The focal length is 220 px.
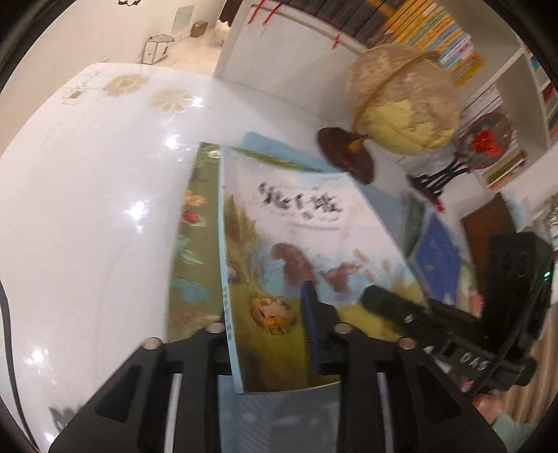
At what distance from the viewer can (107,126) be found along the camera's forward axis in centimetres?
19.5

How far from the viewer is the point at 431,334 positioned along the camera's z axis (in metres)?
0.084

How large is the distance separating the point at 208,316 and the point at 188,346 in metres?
0.090

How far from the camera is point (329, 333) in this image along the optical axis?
7.7 centimetres

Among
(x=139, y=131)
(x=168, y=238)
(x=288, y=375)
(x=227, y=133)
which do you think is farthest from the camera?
(x=227, y=133)

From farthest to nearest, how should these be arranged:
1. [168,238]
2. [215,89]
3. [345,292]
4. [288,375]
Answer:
[215,89] → [168,238] → [345,292] → [288,375]

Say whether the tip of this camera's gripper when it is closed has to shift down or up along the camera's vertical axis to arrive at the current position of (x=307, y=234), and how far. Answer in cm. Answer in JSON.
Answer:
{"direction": "up", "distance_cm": 3.2}

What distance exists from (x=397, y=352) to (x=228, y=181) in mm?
167

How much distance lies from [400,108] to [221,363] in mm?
297

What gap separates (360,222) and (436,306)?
10.6cm

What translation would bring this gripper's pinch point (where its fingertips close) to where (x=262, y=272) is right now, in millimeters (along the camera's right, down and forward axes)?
(-9, -8, 4)

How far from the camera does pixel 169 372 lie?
2.38 inches

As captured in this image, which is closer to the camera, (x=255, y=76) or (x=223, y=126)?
(x=223, y=126)

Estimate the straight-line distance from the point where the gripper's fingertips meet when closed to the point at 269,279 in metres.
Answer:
0.007

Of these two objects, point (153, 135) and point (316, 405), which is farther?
point (153, 135)

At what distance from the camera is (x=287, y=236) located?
0.549 feet

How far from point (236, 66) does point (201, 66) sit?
0.274 feet

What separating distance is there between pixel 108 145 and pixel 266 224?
22.4cm

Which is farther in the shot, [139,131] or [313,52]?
[313,52]

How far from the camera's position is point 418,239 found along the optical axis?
1.119ft

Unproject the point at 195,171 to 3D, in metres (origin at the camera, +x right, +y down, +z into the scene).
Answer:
(-0.087, -0.064, 0.211)

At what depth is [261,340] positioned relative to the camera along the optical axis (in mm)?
95

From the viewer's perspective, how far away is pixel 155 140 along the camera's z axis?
21.7 cm

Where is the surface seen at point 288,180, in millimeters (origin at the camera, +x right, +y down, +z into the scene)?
(12, -52, 214)

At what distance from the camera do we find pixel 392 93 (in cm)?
19.1

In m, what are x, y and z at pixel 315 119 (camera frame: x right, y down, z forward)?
(0.080, -0.231, 0.396)

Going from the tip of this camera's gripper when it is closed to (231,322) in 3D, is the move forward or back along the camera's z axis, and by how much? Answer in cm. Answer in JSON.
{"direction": "back", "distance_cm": 5.1}
